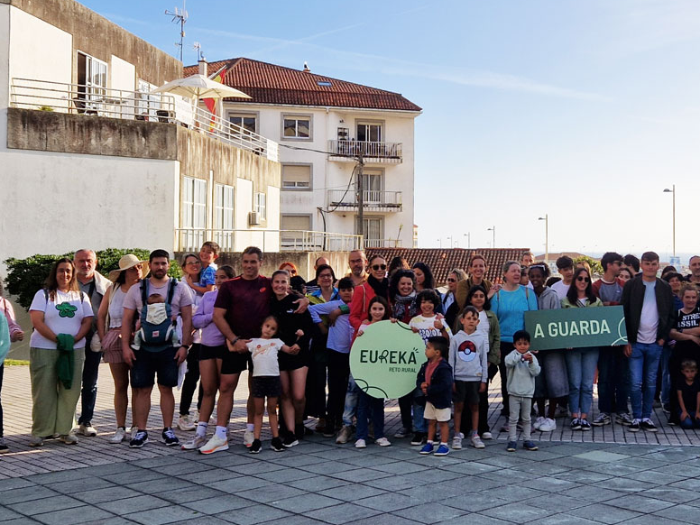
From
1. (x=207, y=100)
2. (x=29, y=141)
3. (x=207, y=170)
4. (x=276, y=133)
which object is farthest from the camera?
(x=276, y=133)

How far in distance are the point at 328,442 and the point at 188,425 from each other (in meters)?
1.77

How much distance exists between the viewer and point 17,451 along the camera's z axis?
30.3 ft

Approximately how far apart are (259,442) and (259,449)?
0.26ft

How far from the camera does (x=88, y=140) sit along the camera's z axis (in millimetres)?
21841

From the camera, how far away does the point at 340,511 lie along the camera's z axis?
6720 mm

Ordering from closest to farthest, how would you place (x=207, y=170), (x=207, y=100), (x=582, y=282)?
(x=582, y=282) → (x=207, y=170) → (x=207, y=100)

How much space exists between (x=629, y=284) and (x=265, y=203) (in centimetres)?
2439

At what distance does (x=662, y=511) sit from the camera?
6370 millimetres

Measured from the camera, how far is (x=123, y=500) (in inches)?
285

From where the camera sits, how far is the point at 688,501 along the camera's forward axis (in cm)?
663

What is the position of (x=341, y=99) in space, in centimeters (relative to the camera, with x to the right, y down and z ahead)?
(-46, -988, 5551)

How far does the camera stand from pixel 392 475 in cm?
777

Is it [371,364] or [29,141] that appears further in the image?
[29,141]

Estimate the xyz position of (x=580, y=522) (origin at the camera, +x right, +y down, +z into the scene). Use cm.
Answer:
(158, 178, 618)

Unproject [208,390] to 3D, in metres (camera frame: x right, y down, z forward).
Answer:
(-1.35, 1.24, 9.35)

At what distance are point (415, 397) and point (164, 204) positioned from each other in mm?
14468

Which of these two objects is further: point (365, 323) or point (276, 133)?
point (276, 133)

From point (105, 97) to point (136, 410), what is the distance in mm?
16186

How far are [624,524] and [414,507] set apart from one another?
1519 mm

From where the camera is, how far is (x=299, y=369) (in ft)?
29.9

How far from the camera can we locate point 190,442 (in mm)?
9245

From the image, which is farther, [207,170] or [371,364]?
[207,170]
